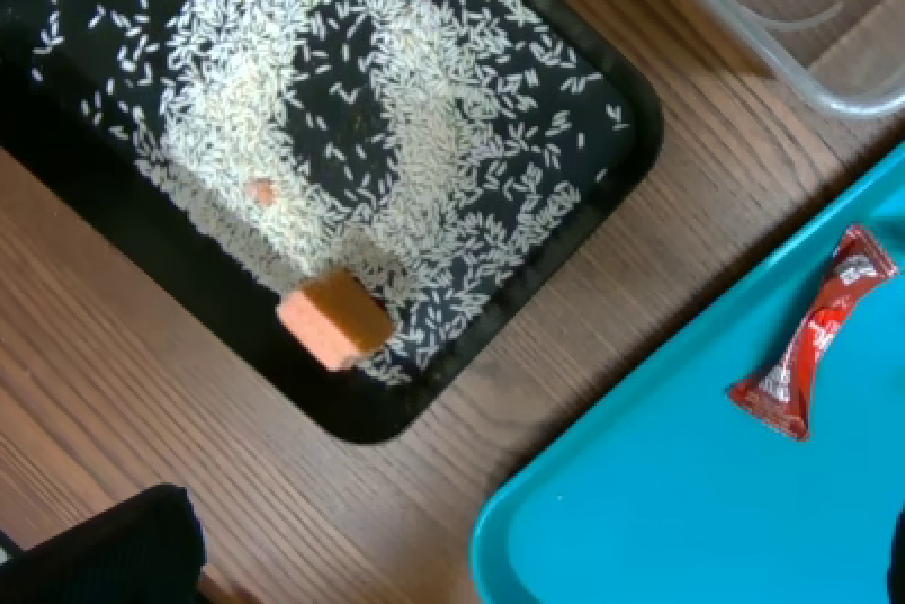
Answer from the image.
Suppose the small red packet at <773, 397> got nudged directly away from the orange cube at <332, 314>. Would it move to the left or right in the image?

right

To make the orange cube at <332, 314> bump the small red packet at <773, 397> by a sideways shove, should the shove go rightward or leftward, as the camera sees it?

rightward

